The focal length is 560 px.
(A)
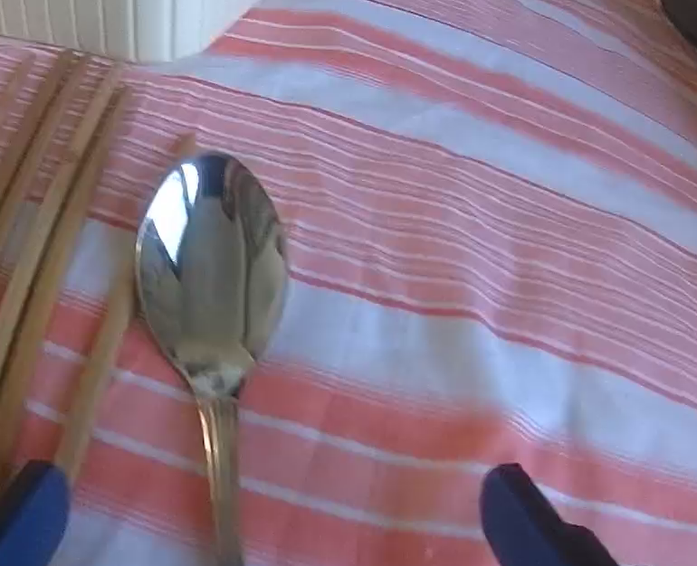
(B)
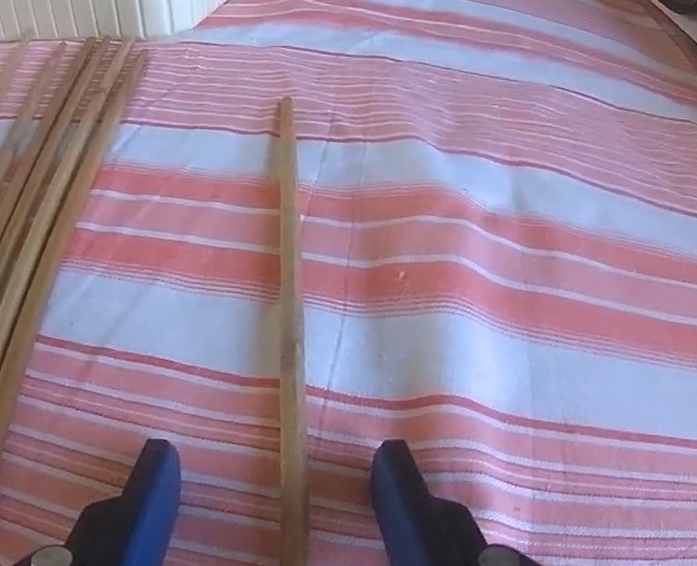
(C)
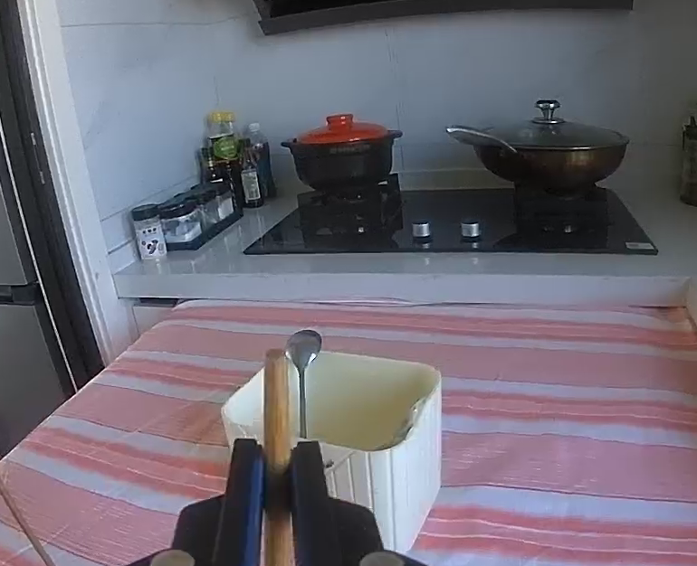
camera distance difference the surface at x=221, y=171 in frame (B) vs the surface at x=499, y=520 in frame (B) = 77mm
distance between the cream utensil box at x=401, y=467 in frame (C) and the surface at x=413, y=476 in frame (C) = 26mm
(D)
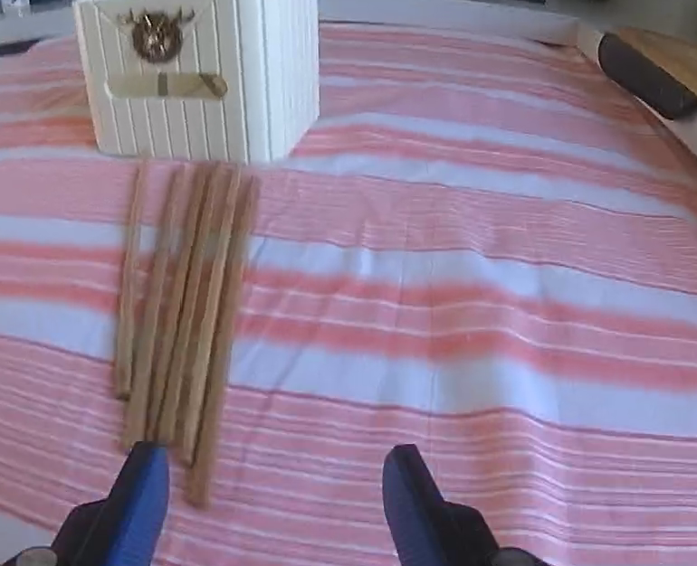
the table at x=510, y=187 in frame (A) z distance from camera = 209mm
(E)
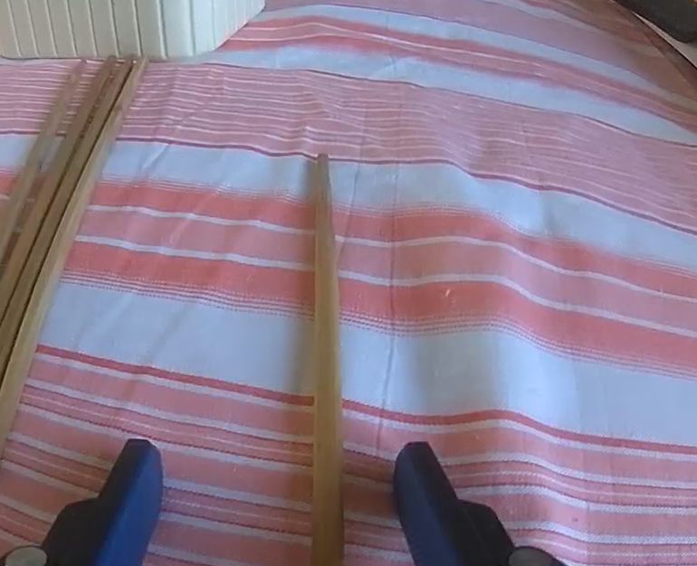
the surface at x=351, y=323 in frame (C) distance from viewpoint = 832mm
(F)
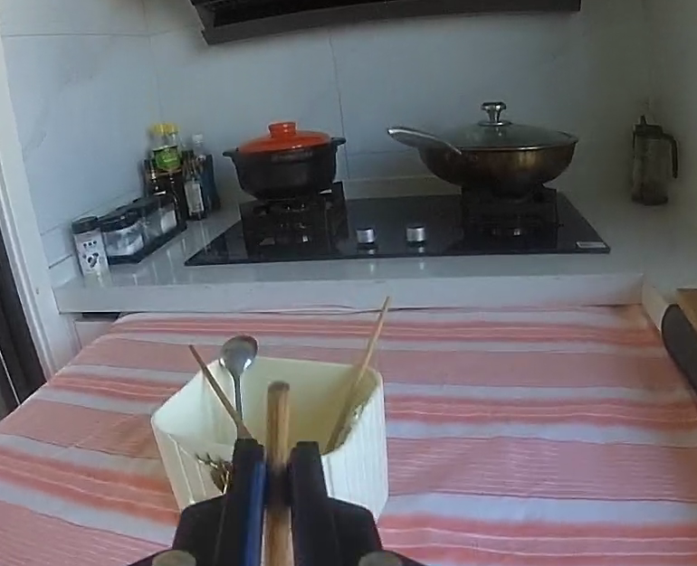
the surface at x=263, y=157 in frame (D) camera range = 372mm
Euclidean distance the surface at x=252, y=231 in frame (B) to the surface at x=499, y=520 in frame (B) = 111mm
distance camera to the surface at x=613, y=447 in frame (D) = 198mm
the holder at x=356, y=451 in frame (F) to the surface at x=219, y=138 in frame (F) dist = 1173mm
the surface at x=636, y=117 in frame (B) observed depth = 254mm
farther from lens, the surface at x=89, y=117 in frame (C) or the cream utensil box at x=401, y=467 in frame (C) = the surface at x=89, y=117 in frame (C)
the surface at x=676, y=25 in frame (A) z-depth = 431mm
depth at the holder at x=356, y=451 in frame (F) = 382mm
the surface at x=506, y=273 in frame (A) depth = 181mm
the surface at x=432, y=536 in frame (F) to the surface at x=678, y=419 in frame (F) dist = 314mm
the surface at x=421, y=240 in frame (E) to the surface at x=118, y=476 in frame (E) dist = 120mm
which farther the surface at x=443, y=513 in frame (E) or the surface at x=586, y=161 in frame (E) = the surface at x=586, y=161 in frame (E)
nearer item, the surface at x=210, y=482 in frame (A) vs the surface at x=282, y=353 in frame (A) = the surface at x=210, y=482 in frame (A)
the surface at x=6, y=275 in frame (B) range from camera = 151mm
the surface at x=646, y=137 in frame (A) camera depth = 270mm
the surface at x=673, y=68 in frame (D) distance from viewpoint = 470mm
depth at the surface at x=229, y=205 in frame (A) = 141mm
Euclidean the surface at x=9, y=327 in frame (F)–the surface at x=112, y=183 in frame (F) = 412mm
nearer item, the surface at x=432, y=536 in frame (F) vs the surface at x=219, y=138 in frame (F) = the surface at x=432, y=536 in frame (F)
